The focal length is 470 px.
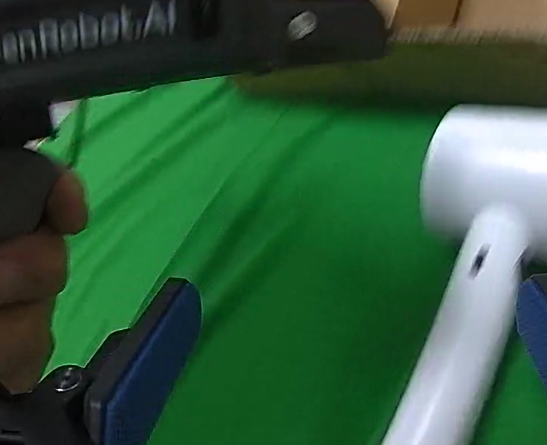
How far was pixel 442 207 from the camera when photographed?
163 millimetres

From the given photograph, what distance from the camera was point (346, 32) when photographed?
0.087 metres

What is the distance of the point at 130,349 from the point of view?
0.088m

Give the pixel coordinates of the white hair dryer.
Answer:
[479, 258]

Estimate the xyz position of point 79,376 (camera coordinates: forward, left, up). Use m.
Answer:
(0.082, 0.038, -0.030)

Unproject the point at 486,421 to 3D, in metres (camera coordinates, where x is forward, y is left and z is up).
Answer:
(0.142, -0.070, -0.071)

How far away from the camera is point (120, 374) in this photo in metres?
0.081

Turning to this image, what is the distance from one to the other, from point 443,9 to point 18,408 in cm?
26.3

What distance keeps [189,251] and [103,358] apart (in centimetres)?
18.5

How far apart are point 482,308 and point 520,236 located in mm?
27

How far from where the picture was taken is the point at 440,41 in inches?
7.20

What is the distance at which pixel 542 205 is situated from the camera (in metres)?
0.135

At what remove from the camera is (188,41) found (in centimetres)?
7.7

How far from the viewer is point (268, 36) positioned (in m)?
0.079
